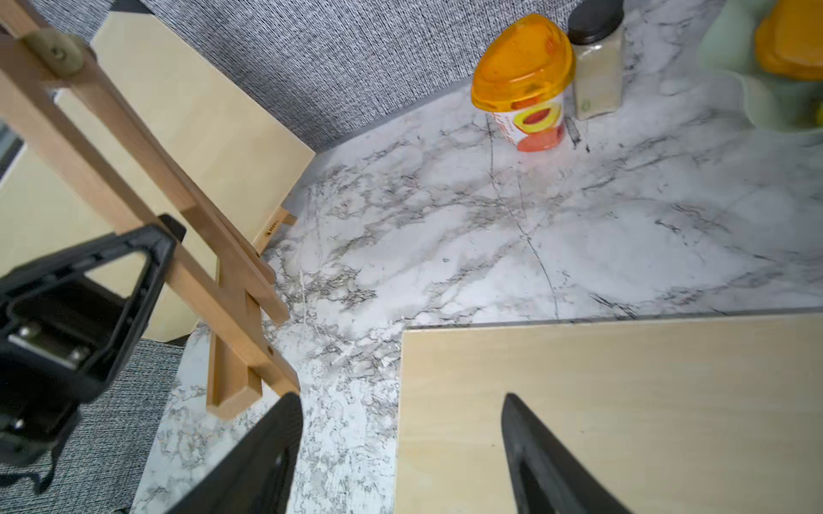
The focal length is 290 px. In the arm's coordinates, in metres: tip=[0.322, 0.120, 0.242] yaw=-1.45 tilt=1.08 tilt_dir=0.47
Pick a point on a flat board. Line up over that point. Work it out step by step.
Flat board: pixel (623, 401)
Spot straight below the gripper: (537, 421)
Gap right in the picture ≈ 0.069 m
Gap up in the picture ≈ 0.014 m
Picture right, in the arm's axes = (cos(yaw), sin(yaw)) = (cos(-1.45), sin(-1.45)) = (0.121, -0.993)
Picture up, in the arm's axes = (-sin(yaw), cos(yaw)) = (0.993, 0.121)
Move = gap right * picture right + gap up * picture up = 0.069 * (0.121, -0.993) + 0.014 * (0.993, 0.121) = (0.022, -0.067) m
New position = tip + move = (0.322, 0.120) + (0.022, -0.067) = (0.344, 0.053) m
Length of the move = sqrt(0.022^2 + (-0.067)^2) = 0.071 m
Lined up already (within 0.02 m)? 0.071 >= 0.02, so no
